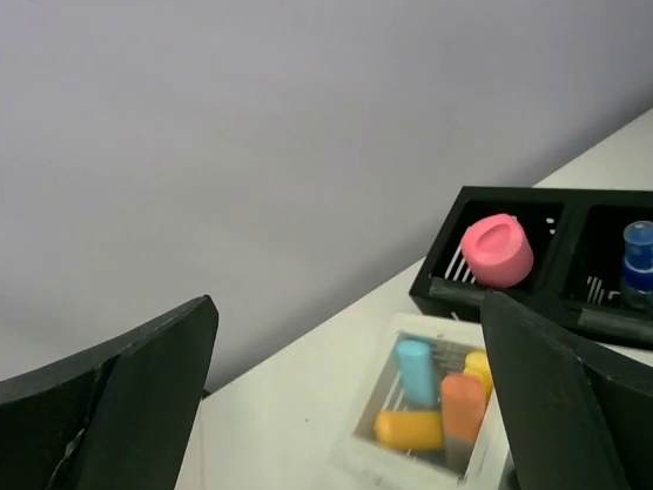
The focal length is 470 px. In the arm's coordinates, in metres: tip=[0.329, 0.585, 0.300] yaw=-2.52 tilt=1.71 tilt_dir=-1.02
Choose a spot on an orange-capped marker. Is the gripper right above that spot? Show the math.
Orange-capped marker: pixel (462, 391)
Spot straight below the gripper: (473, 467)
Offset right in the image ≈ 0.004 m
Offset up in the image ≈ 0.034 m
Image right, in the arm's axes = (cos(yaw), sin(yaw)) = (cos(-2.52), sin(-2.52)) = (-0.813, -0.582)
Image up, in the arm's axes = (-sin(yaw), cos(yaw)) = (0.582, -0.813)
Move = offset right × image right + offset up × image up = 0.004 × (-0.813, -0.582) + 0.034 × (0.582, -0.813) = (0.017, -0.030) m
Goal = tip + move = (0.329, 0.585) + (0.017, -0.030) = (0.346, 0.555) m
Distance to move = √(0.017² + (-0.030)²) = 0.034 m
Lined up (within 0.02 m)? 0.034 ≥ 0.02, so no
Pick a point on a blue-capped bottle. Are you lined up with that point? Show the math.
Blue-capped bottle: pixel (650, 289)
Spot straight below the gripper: (473, 467)
Offset right in the image ≈ 0.115 m
Offset up in the image ≈ 0.078 m
Image right, in the arm's axes = (cos(yaw), sin(yaw)) = (cos(-2.52), sin(-2.52)) = (-0.813, -0.582)
Image up, in the arm's axes = (-sin(yaw), cos(yaw)) = (0.582, -0.813)
Move = offset right × image right + offset up × image up = 0.115 × (-0.813, -0.582) + 0.078 × (0.582, -0.813) = (-0.048, -0.130) m
Goal = tip + move = (0.329, 0.585) + (-0.048, -0.130) = (0.281, 0.455) m
Distance to move = √((-0.048)² + (-0.130)²) = 0.139 m
Lined up (within 0.02 m)? 0.139 ≥ 0.02, so no
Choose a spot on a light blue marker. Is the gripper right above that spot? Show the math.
Light blue marker: pixel (412, 353)
Spot straight below the gripper: (473, 467)
Offset right in the image ≈ -0.025 m
Offset up in the image ≈ 0.075 m
Image right, in the arm's axes = (cos(yaw), sin(yaw)) = (cos(-2.52), sin(-2.52)) = (-0.813, -0.582)
Image up, in the arm's axes = (-sin(yaw), cos(yaw)) = (0.582, -0.813)
Move = offset right × image right + offset up × image up = -0.025 × (-0.813, -0.582) + 0.075 × (0.582, -0.813) = (0.064, -0.046) m
Goal = tip + move = (0.329, 0.585) + (0.064, -0.046) = (0.393, 0.539) m
Distance to move = √(0.064² + (-0.046)²) = 0.079 m
Lined up (within 0.02 m)? 0.079 ≥ 0.02, so no
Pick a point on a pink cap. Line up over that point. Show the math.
Pink cap: pixel (496, 248)
Spot straight below the gripper: (473, 467)
Offset right in the image ≈ 0.044 m
Offset up in the image ≈ 0.115 m
Image right, in the arm's axes = (cos(yaw), sin(yaw)) = (cos(-2.52), sin(-2.52)) = (-0.813, -0.582)
Image up, in the arm's axes = (-sin(yaw), cos(yaw)) = (0.582, -0.813)
Move = offset right × image right + offset up × image up = 0.044 × (-0.813, -0.582) + 0.115 × (0.582, -0.813) = (0.031, -0.119) m
Goal = tip + move = (0.329, 0.585) + (0.031, -0.119) = (0.360, 0.466) m
Distance to move = √(0.031² + (-0.119)²) = 0.123 m
Already lined up (within 0.02 m)? 0.123 ≥ 0.02, so no
